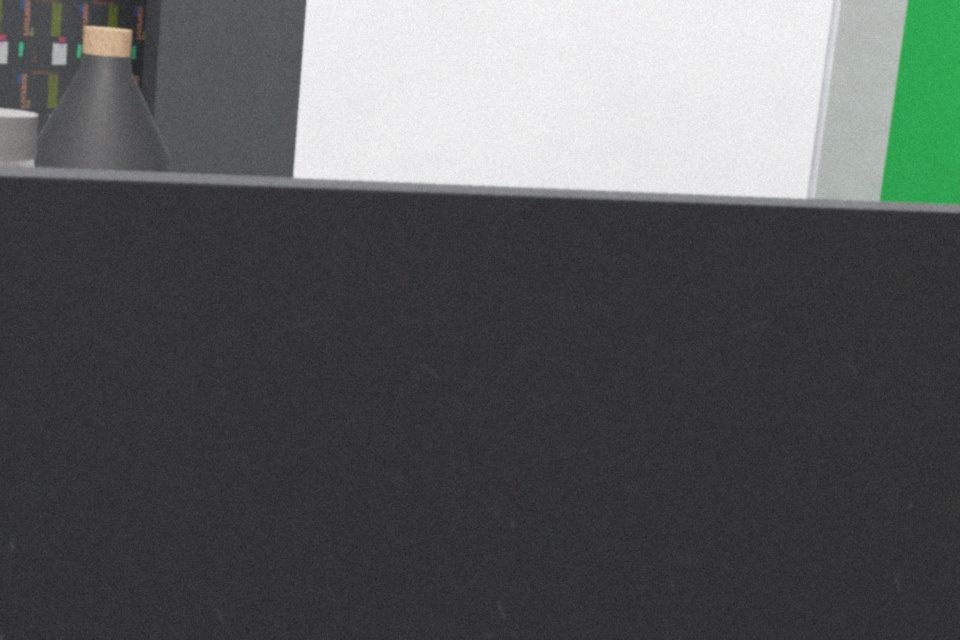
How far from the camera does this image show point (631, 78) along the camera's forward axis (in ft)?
2.634

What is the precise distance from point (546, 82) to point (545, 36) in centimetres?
2.1

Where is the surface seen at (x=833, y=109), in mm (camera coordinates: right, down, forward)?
(768, -458, 3898)

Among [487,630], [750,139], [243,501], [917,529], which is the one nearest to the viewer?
[243,501]

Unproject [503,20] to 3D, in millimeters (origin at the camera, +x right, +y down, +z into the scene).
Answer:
(11, -135, 810)

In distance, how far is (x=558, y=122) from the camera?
813mm

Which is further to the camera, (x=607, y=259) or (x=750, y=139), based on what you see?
(x=750, y=139)

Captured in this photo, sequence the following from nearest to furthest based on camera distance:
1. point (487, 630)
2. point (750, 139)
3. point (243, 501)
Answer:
1. point (243, 501)
2. point (487, 630)
3. point (750, 139)

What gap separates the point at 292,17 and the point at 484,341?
3838 mm

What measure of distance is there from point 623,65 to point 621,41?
1.1 centimetres

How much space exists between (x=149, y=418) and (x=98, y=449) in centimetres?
1.6

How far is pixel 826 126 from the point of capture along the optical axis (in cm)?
391.2

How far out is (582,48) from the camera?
0.805 m

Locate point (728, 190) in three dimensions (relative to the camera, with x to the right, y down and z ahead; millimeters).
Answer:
(111, -58, 803)

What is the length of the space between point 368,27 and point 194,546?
1.199 ft

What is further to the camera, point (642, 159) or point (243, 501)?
point (642, 159)

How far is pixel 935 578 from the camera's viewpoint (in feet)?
2.084

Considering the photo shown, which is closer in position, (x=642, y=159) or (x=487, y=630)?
(x=487, y=630)

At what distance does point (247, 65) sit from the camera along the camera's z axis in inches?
167.84

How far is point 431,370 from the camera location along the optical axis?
53.6 cm

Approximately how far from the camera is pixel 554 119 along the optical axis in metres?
0.813

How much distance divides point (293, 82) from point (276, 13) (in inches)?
6.68

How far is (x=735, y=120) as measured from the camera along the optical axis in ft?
2.616
